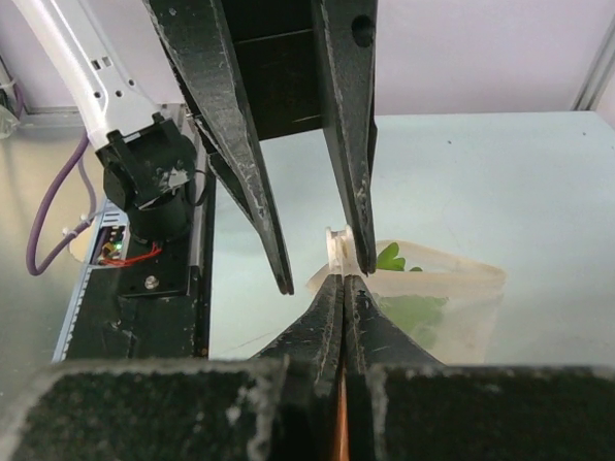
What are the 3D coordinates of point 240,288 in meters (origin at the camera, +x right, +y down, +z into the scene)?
(-0.073, 0.065, 0.508)

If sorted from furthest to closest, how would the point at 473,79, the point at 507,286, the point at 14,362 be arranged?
the point at 473,79, the point at 507,286, the point at 14,362

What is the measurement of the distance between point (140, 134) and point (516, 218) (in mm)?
482

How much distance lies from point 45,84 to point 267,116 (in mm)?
689

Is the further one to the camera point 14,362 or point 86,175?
point 86,175

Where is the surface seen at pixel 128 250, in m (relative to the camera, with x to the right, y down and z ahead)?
(-0.206, 0.023, 0.533)

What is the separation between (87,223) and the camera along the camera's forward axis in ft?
1.867

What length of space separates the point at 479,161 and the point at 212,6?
24.93 inches

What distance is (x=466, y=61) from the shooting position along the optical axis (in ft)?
2.555

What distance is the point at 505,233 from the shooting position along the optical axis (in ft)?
1.876

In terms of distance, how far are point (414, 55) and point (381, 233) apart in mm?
376

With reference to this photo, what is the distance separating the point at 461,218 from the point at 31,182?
23.00 inches

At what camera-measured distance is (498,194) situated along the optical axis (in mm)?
631

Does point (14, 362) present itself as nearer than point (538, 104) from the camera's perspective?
Yes

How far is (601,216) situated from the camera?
0.602 meters

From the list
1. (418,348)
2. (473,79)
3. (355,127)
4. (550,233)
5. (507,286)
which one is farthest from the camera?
(473,79)

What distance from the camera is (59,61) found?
421 mm

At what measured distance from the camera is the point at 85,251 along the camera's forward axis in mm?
539

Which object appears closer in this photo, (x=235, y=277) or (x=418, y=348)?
(x=418, y=348)

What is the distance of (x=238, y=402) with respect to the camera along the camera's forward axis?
0.033 meters

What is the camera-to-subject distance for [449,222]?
585mm

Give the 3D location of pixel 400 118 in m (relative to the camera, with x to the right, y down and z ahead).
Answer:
(0.167, -0.200, 0.778)

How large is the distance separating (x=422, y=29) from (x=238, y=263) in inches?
19.94
